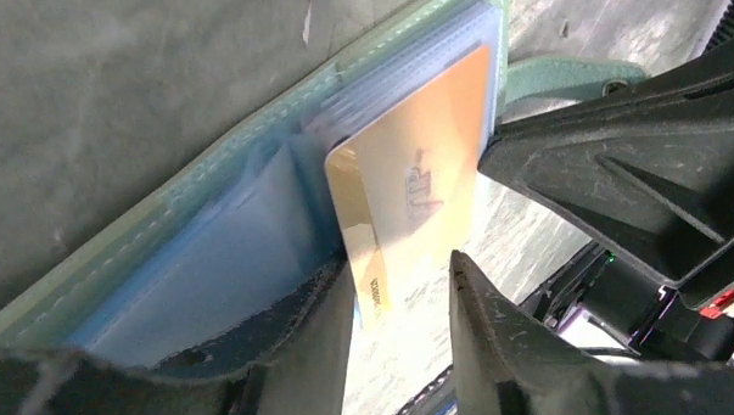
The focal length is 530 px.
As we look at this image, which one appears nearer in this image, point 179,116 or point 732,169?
point 179,116

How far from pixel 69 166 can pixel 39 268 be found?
2.0cm

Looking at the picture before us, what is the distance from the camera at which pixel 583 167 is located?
15.8 centimetres

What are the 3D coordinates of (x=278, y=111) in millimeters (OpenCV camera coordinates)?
(-18, -20, 109)

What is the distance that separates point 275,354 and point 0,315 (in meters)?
0.050

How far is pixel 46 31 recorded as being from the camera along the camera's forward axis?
75mm

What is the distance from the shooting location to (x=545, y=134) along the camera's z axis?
154 mm

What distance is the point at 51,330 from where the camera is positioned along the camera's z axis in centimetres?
9.9

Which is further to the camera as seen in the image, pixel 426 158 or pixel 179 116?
pixel 426 158

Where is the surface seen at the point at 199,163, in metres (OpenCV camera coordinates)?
(-0.031, -0.008, 0.103)

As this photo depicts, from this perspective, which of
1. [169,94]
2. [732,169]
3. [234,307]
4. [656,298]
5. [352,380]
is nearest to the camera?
[169,94]

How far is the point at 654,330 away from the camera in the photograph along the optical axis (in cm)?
43.4

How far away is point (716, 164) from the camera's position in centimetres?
15.2

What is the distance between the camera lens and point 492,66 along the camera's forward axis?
0.145 metres

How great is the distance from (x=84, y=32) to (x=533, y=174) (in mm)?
126

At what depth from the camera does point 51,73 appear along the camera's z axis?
0.078 metres

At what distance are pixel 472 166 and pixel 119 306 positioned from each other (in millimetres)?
106

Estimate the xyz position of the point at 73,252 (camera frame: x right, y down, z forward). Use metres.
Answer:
(-0.051, 0.008, 0.097)

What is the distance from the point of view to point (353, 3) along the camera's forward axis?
0.108m

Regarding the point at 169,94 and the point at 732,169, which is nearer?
the point at 169,94

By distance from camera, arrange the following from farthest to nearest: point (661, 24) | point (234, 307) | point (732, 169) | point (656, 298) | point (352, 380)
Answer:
1. point (656, 298)
2. point (661, 24)
3. point (352, 380)
4. point (732, 169)
5. point (234, 307)

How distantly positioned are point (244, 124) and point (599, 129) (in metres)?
0.102

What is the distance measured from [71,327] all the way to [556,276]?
0.393m
